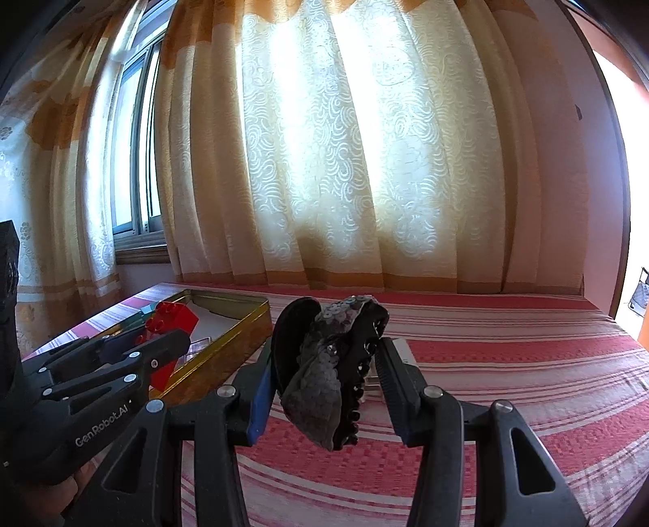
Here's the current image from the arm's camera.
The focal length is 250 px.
Q: between point (323, 397) and the red brick seen at (170, 320) which is further from camera
A: red brick seen at (170, 320)
Q: Is point (266, 305) further away from the camera than point (447, 346)? Reply YES or NO.
A: YES.
Q: For this image, determine the depth of point (448, 162). [inches]
A: 15.4
Q: Is the distance from the camera to point (258, 263) greater than the distance to point (492, 207)? Reply YES or NO.
A: YES.
Q: distance camera point (497, 252)
[inches]
A: 15.7
Q: Please determine how far apart point (448, 162) and the red brick seen at (170, 320) are. [inches]
A: 19.1
